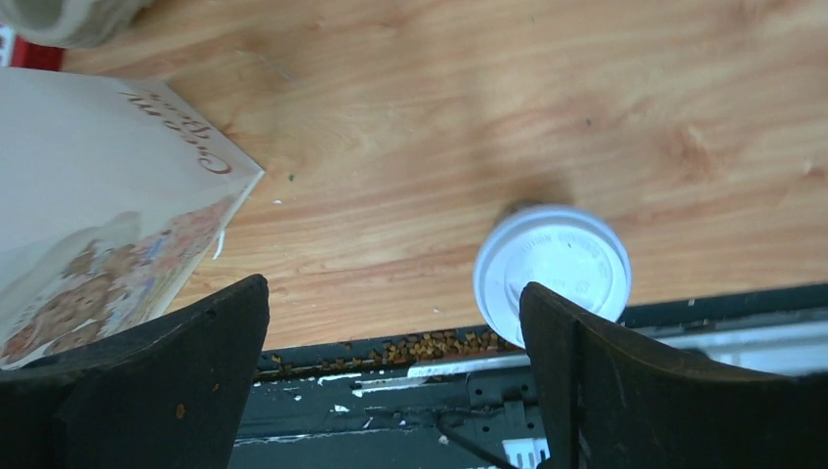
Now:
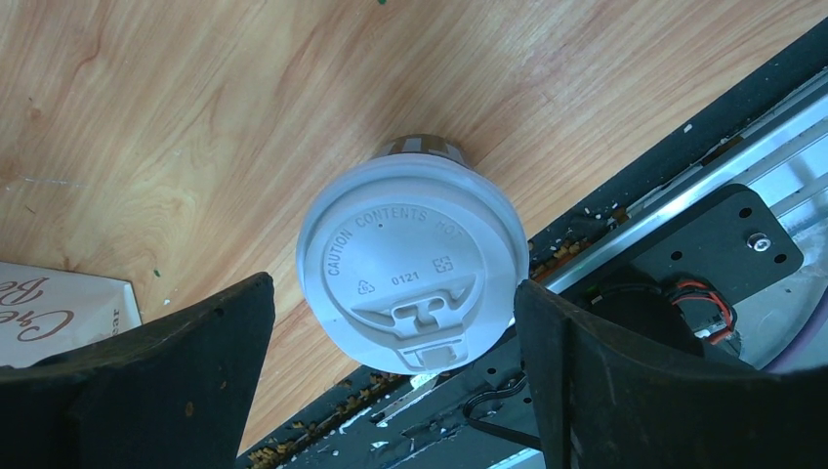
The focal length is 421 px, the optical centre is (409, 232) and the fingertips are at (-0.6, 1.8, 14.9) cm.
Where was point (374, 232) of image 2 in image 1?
[564, 247]
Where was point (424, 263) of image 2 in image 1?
[573, 280]
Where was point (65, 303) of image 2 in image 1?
[226, 158]
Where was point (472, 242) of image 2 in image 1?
[609, 285]
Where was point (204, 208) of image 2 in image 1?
[372, 159]
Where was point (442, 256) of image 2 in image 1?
[586, 282]
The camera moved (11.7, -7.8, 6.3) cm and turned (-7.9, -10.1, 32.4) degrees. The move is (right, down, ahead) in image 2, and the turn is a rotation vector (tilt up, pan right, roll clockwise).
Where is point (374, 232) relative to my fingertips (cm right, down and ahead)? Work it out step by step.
Same point in image 1: (564, 247)
Lens distortion: small
With the camera's turn undone = (564, 247) rotated by (7.9, 10.1, -32.4) degrees = (620, 74)
Parallax in x = 620 - 374 = 246 px
Pixels from centre = 620 - 409 = 211 px
Depth = (focal length * move right - pixels from centre * move ahead) / parallax = (421 * 11.7 - 211 * 6.3) / 246 = (4925.7 - 1329.3) / 246 = 3596.4 / 246 = 14.6 cm
Right of the camera = (x - centre x) * depth / focal length = (374 - 409) * 14.6 / 421 = -1.2 cm
Down from the camera = (y - centre y) * depth / focal length = (232 - 232) * 14.6 / 421 = 0.0 cm
From the fingertips = (right, down, depth) - fingertips = (-1.2, 0.0, 14.6) - (-0.6, 1.8, 14.9) = (-0.6, -1.8, -0.3) cm
Between the fingers? maybe
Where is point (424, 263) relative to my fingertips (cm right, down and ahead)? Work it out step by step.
Same point in image 1: (573, 280)
Lens distortion: small
With the camera's turn undone = (573, 280) rotated by (7.9, 10.1, -32.4) degrees = (647, 100)
Parallax in x = 647 - 424 = 223 px
Pixels from centre = 647 - 409 = 238 px
Depth = (focal length * move right - pixels from centre * move ahead) / parallax = (421 * 11.7 - 238 * 6.3) / 223 = (4925.7 - 1499.4) / 223 = 3426.3 / 223 = 15.4 cm
Right of the camera = (x - centre x) * depth / focal length = (424 - 409) * 15.4 / 421 = 0.5 cm
Down from the camera = (y - centre y) * depth / focal length = (263 - 232) * 15.4 / 421 = 1.1 cm
From the fingertips = (right, down, depth) - fingertips = (0.5, 1.1, 15.4) - (-0.6, 1.8, 14.9) = (1.1, -0.7, 0.5) cm
Between the fingers? maybe
